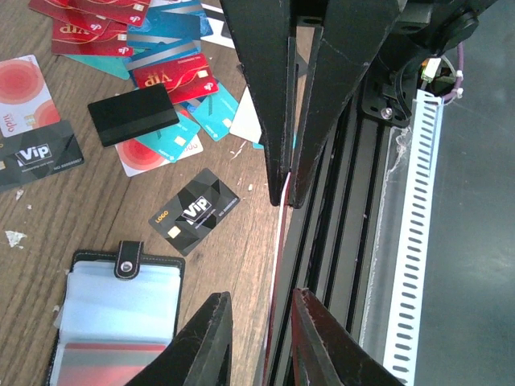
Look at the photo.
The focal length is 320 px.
Q1. How far does the black VIP card at (204, 201) extend at its longest (inches)? A rough figure will do. Return JSON.
A1. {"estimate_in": 3}

Q2. Along its longest axis, how long is the plain black card at (124, 117) (inches)? A rough figure will do. Return JSON.
A2. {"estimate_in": 3}

Q3. Can you estimate how wide the black VIP card at (204, 201) actually is (inches)? A rough figure will do. Return JSON.
A3. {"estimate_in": 2}

Q4. distance from camera to the plain black card at (124, 117) (inches)? A rough figure will do. Return JSON.
A4. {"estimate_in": 14}

Q5. Please report the distance between the lens and the black VIP card at (204, 201). Answer in inches. A rough figure will do. Return JSON.
A5. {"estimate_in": 13}

